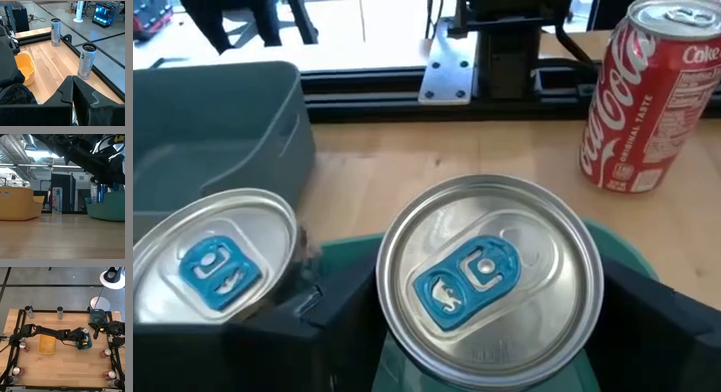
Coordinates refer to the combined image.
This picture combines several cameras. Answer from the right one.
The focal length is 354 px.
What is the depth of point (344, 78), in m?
0.390
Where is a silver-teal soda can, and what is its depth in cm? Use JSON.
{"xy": [487, 277], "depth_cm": 8.0}
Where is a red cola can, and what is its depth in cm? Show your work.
Position in the image: (651, 91)
Edge pixels: (600, 74), (703, 109)
Apparent span = sqrt((703 - 600)^2 + (109 - 74)^2) = 109 px
Physical span: about 6.3 cm
Depth = focal length * physical span / apparent span = 354 * 6.3 / 109 = 20.5 cm
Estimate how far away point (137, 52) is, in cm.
265.2
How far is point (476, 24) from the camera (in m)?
0.289
